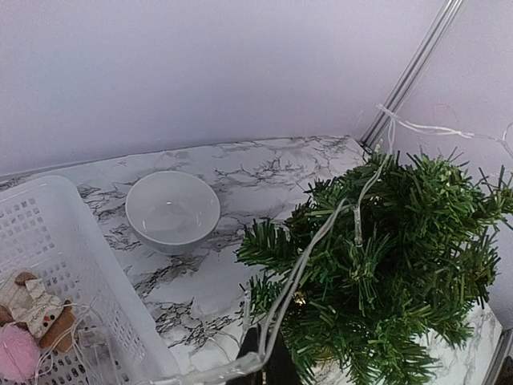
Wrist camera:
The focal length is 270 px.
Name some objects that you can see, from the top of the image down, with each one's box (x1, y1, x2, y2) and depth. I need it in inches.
green artificial christmas tree: [237, 154, 513, 385]; 5.4 in
white bowl: [125, 171, 220, 255]; 14.2 in
white plastic basket: [0, 176, 179, 385]; 9.9 in

